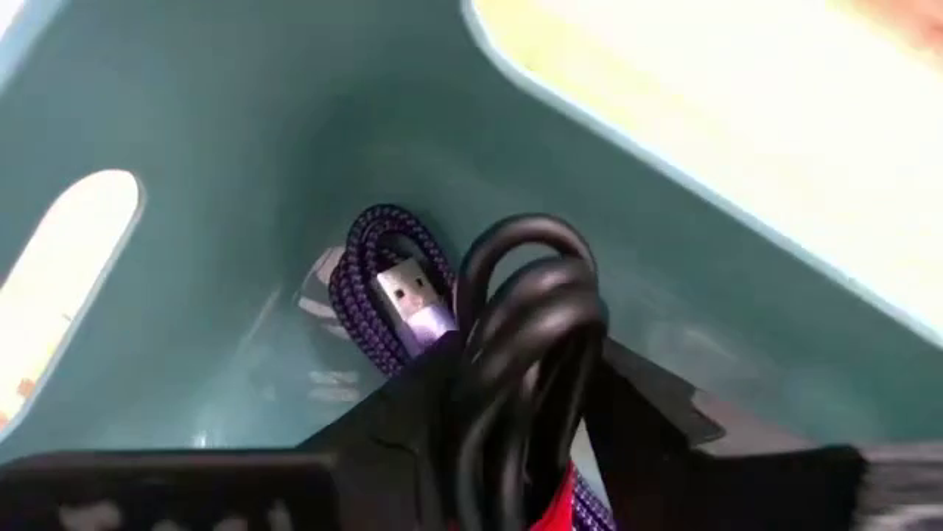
**How much do the fingers need to go left or right to get in line with the teal bin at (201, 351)?
[a] 9 centimeters to the left
[b] 9 centimeters to the right**
[a] 9 centimeters to the left

**To aim straight at the teal bin, how far up or down in the gripper frame should the gripper travel? No need to be exact.**
1 centimeter down

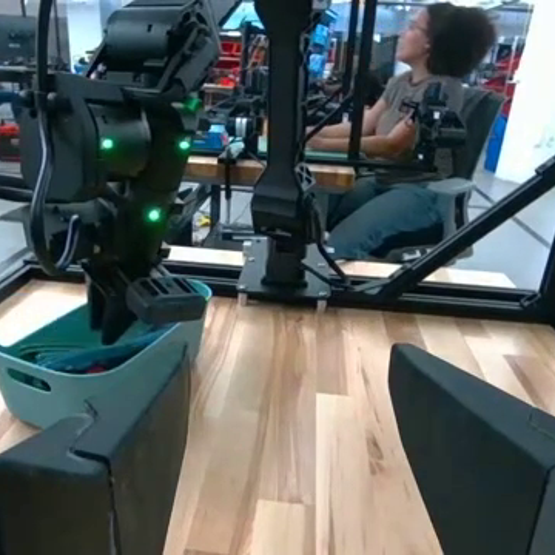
**How much do the fingers need to go left or right to get in line with the teal bin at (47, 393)?
[a] 18 centimeters to the right
[b] 18 centimeters to the left**
[b] 18 centimeters to the left

**To aim straight at the teal bin, how far up or down in the gripper frame should the gripper travel?
[a] 16 centimeters up
[b] 16 centimeters down**
[b] 16 centimeters down

